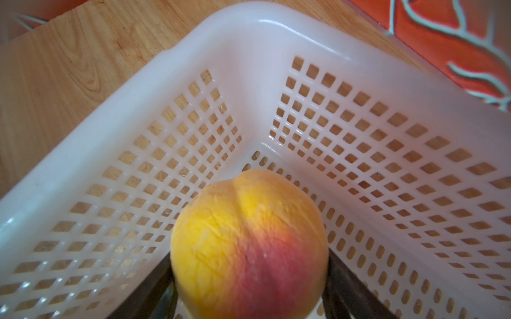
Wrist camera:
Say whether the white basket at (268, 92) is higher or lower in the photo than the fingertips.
higher
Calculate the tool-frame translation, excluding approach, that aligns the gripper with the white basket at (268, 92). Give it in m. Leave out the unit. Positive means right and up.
(0.013, 0.067)
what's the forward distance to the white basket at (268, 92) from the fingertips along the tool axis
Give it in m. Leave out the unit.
0.080
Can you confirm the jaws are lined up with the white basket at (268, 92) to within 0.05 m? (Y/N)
N
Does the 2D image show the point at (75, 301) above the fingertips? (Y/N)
N
